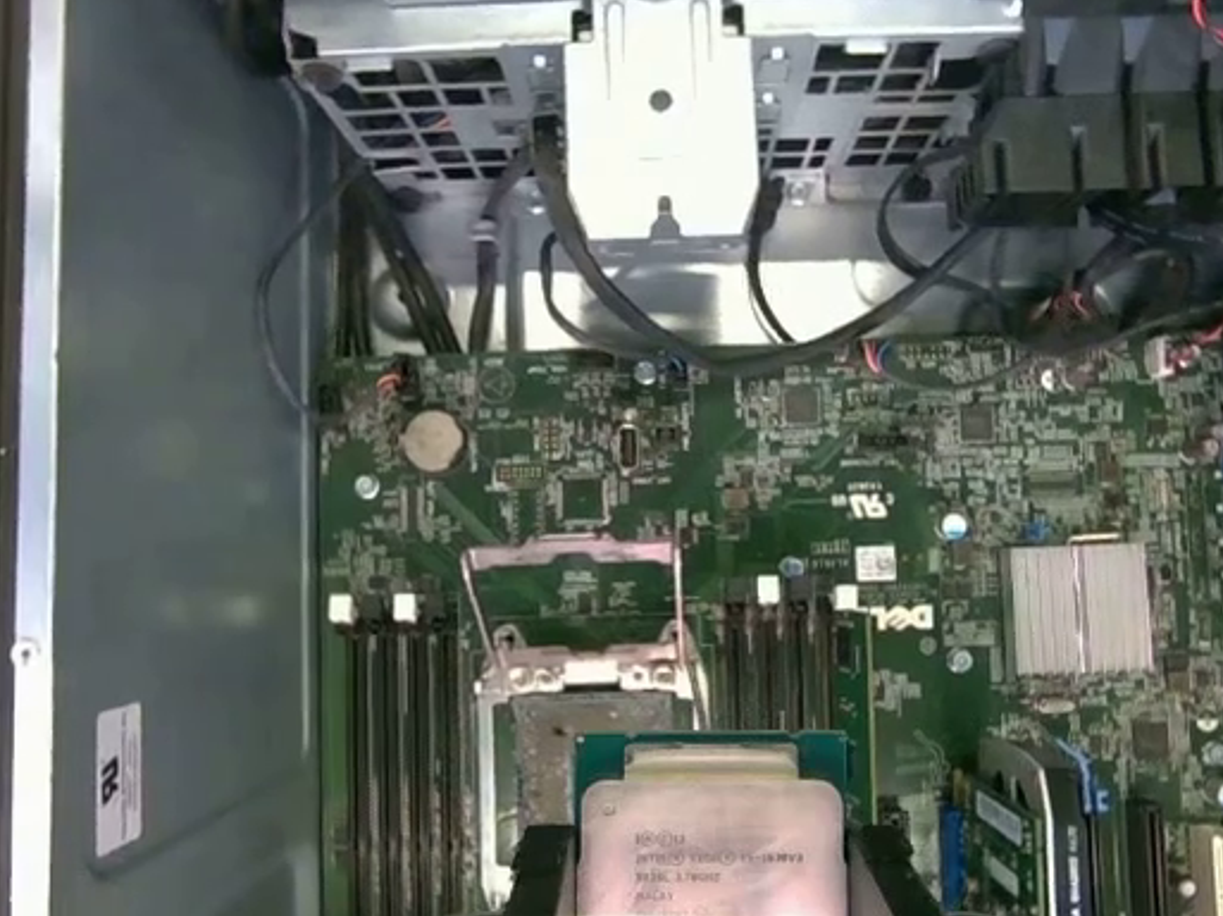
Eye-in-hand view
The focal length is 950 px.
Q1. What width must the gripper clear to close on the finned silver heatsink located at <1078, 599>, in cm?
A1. Edge to edge, the finned silver heatsink located at <1078, 599> spans 5 cm.

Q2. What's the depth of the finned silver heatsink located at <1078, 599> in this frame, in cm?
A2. In this image, the depth of the finned silver heatsink located at <1078, 599> is roughly 30 cm.

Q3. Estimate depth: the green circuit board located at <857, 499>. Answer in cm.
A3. The camera is separated from the green circuit board located at <857, 499> by 31 cm.

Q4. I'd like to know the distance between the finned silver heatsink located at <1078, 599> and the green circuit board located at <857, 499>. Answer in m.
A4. As the crow flies, the finned silver heatsink located at <1078, 599> to the green circuit board located at <857, 499> is 0.08 m.

